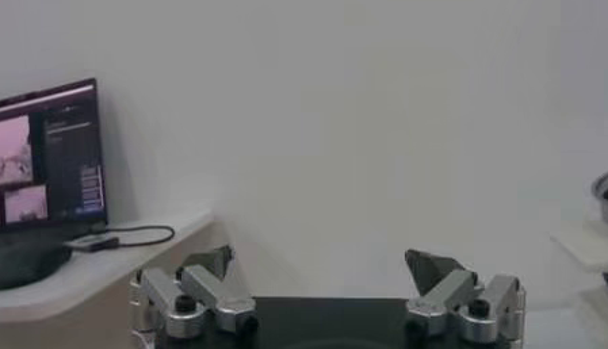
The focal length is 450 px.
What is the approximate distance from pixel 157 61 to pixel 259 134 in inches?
8.87

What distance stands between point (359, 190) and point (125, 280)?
1.514 ft

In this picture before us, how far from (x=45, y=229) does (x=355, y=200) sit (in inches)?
21.05

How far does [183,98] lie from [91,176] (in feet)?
0.680

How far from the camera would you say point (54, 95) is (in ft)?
2.563

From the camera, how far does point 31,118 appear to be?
797 millimetres

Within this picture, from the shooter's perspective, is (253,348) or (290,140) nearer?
(253,348)

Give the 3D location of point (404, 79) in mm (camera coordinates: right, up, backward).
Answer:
(146, 140, -645)

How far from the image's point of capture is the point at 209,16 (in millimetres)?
720

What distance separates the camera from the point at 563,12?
57.6 centimetres

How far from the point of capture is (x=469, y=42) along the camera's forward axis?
61.4cm

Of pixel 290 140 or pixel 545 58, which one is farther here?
pixel 290 140

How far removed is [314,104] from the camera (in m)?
0.687

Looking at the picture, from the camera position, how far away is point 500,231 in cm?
63.2

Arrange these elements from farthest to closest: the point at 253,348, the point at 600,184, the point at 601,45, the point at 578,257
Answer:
the point at 601,45
the point at 600,184
the point at 578,257
the point at 253,348

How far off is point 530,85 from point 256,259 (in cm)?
48.7

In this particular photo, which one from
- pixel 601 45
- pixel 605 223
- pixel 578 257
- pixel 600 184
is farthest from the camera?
pixel 601 45

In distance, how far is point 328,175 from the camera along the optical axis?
2.274 ft

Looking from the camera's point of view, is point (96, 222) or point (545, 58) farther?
point (96, 222)

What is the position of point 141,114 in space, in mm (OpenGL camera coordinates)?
(-286, 106, -776)

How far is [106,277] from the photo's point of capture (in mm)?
491

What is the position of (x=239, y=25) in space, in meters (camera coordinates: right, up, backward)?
(-0.106, 0.242, -0.707)

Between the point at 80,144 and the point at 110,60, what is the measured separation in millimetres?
158
